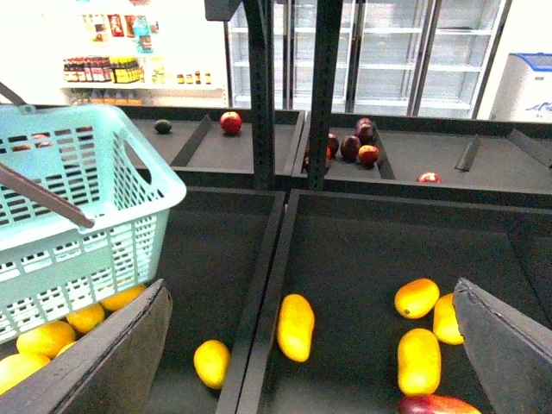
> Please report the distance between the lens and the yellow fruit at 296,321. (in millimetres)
Approximately 580 mm
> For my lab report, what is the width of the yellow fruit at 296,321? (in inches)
Approximately 2.3 in
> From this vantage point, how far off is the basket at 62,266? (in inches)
Approximately 15.9 in
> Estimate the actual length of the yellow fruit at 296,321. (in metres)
Approximately 0.117 m
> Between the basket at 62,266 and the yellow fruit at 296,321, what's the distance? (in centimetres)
Approximately 35.7 cm
